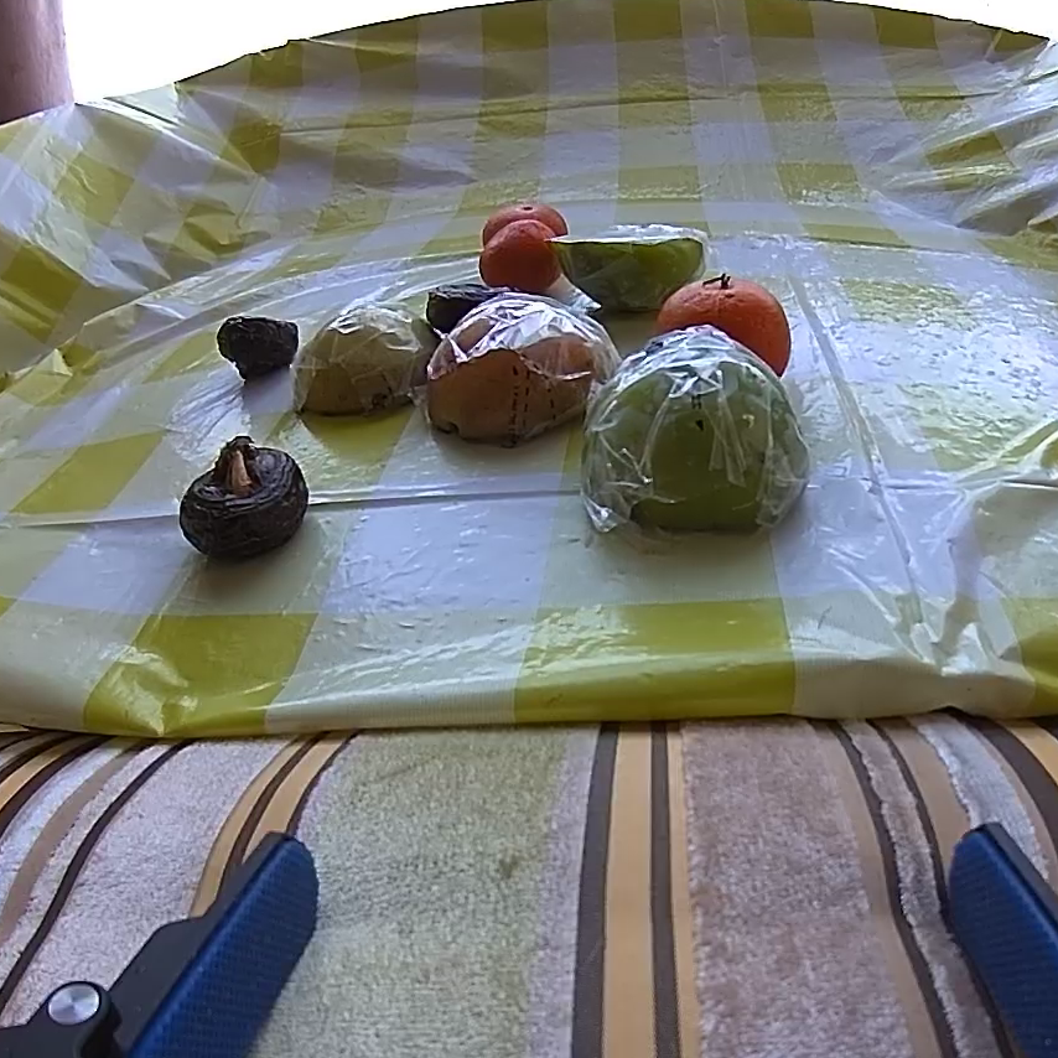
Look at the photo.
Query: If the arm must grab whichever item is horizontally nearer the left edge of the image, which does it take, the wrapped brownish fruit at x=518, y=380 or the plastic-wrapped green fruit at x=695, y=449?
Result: The wrapped brownish fruit
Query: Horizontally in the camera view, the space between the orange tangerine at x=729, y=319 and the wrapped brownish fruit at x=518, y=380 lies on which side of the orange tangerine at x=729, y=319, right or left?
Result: Left
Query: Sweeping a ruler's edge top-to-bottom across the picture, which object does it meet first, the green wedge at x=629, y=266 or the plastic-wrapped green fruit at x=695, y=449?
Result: The green wedge
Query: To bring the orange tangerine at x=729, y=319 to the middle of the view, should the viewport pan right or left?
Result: Right
